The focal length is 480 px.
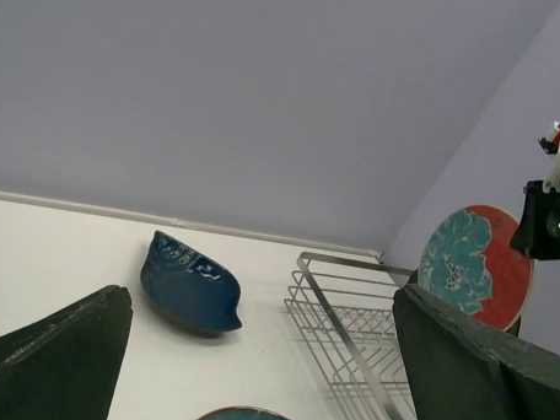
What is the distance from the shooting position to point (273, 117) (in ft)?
2.781

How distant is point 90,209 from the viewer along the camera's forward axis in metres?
0.786

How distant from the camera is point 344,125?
920 millimetres

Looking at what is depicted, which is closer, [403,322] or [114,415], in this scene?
[403,322]

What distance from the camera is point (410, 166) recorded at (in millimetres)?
1054

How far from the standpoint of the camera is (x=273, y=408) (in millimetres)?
592

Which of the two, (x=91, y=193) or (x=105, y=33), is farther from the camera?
(x=91, y=193)

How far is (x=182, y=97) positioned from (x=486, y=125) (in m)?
0.649

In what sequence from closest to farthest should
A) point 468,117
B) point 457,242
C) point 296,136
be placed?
point 457,242, point 296,136, point 468,117

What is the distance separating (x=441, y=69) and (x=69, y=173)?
692 mm

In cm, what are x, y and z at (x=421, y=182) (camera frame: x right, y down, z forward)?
(32.3, -6.2, 110.0)

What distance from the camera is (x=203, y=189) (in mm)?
879

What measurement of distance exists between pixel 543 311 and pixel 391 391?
354mm

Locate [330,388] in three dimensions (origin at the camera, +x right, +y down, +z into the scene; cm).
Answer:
(7.3, 25.6, 67.3)

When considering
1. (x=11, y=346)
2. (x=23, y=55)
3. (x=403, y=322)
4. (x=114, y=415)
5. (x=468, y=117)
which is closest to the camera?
(x=11, y=346)

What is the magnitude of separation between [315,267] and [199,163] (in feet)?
1.011

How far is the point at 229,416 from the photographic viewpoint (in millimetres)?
521

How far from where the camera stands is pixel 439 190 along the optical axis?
1.102 meters

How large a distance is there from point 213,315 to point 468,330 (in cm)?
58.5

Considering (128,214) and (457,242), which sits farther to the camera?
(128,214)

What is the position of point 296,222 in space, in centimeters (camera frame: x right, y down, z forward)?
(3.5, 2.8, 102.2)

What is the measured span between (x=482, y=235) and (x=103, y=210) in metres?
0.599

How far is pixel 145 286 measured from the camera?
633 millimetres
